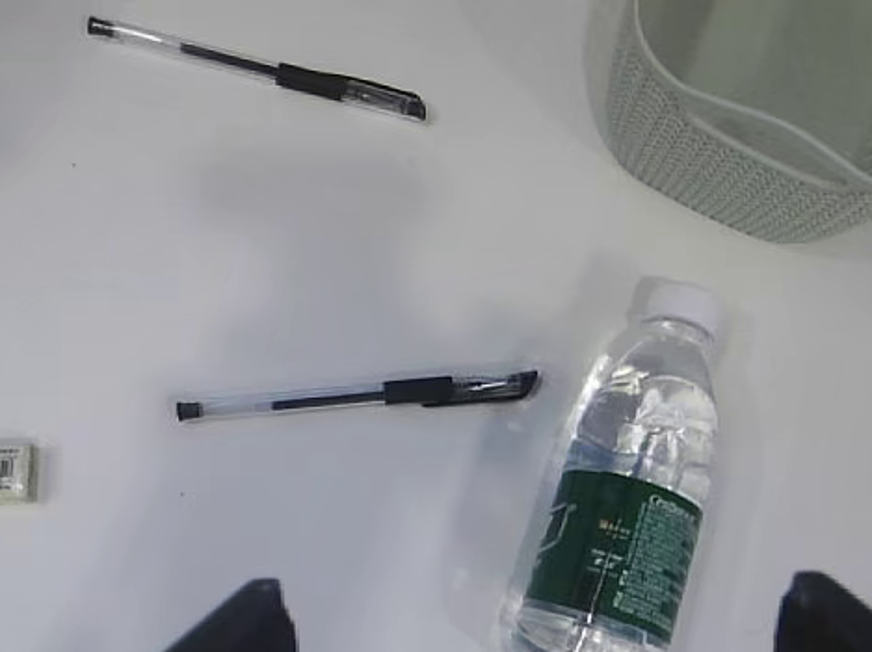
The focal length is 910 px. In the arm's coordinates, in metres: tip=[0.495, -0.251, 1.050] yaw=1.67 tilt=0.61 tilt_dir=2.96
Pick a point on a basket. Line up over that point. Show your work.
Basket: pixel (794, 93)
Going straight down, the gripper lands at: (398, 569)
Error right in the image ≈ 0.203 m
Error up in the image ≈ 0.242 m
Image right, in the arm's axes = (cos(yaw), sin(yaw)) = (cos(1.67), sin(1.67)) = (-0.099, 0.995)
Image up, in the arm's axes = (-sin(yaw), cos(yaw)) = (-0.995, -0.099)
Move = error right * image right + error up * image up = 0.203 * (-0.099, 0.995) + 0.242 * (-0.995, -0.099) = (-0.261, 0.178) m
Target = tip + move = (0.495, -0.251) + (-0.261, 0.178) = (0.234, -0.073) m
Length of the move = sqrt((-0.261)^2 + 0.178^2) = 0.316 m
Already lined up (within 0.02 m)? 0.316 >= 0.02, so no
